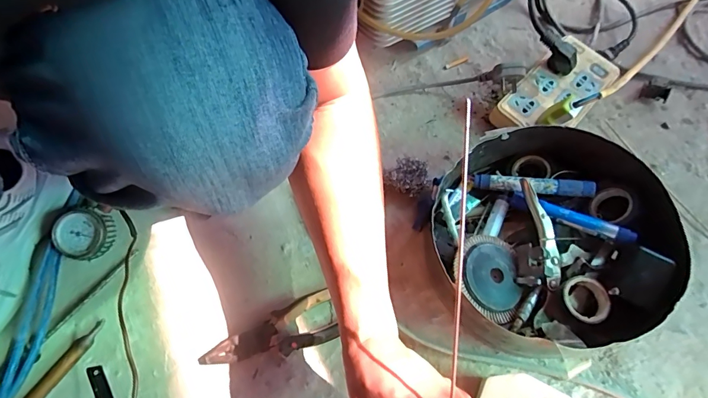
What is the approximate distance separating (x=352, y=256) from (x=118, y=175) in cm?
19.3

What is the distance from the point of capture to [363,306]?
1.097ft

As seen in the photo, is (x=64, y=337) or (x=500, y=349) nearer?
(x=500, y=349)

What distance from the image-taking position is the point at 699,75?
611 millimetres

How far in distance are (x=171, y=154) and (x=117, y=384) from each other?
0.398 metres

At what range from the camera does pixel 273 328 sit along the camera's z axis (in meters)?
0.461

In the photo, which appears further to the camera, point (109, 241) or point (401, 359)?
point (109, 241)

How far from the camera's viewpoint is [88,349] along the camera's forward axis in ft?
1.575

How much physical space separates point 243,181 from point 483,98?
18.62 inches

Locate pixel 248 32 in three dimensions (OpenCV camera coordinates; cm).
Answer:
(-5.3, -8.4, 20.7)

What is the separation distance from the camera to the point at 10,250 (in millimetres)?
502

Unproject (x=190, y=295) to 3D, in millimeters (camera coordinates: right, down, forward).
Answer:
(-200, 118, 499)

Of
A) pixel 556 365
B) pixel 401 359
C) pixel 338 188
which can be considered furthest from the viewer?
pixel 556 365

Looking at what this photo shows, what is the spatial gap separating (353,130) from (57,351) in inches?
17.57

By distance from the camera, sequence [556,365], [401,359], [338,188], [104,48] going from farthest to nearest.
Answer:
[556,365] > [338,188] > [401,359] > [104,48]

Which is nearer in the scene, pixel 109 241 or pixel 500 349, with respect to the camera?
pixel 500 349

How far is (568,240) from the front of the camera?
0.458 m

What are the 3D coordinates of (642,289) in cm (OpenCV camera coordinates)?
(28.0, 8.8, 39.6)

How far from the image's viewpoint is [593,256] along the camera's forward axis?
44.8cm

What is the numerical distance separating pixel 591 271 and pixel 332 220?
283 mm

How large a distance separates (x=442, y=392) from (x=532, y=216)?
0.249 metres

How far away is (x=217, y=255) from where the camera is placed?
52.4cm

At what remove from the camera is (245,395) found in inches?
17.44
